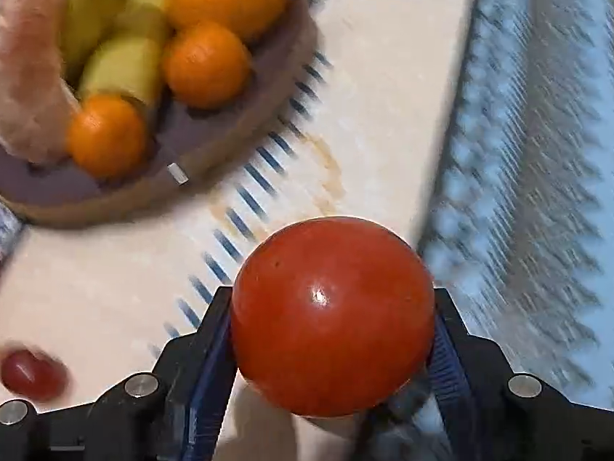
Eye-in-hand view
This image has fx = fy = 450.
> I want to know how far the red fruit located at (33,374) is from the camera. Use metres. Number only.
0.122
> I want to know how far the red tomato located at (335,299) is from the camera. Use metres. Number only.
0.090
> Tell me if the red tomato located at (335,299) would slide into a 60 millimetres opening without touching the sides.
Yes.
